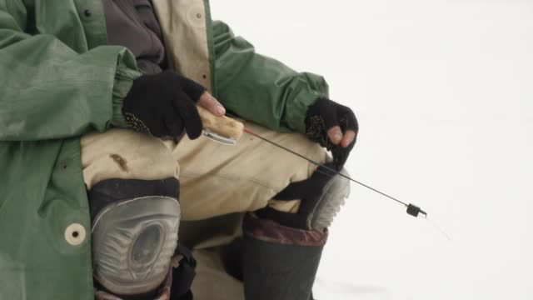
The foam rod grip located at <221, 124> sits 152 cm from the camera.
The segment joining the fishing rod located at <409, 210> and the black fingerless glove located at <164, 105> has a length of 54 cm.
Measured point to point, the knee pad located at <133, 232> and the surface at <441, 256> are 112 cm apart.
In this photo, of the fishing rod located at <409, 210> and the knee pad located at <133, 232>, the more distant one is the fishing rod.
The distance between the lens and the black fingerless glove located at <164, 105> is 149 cm.
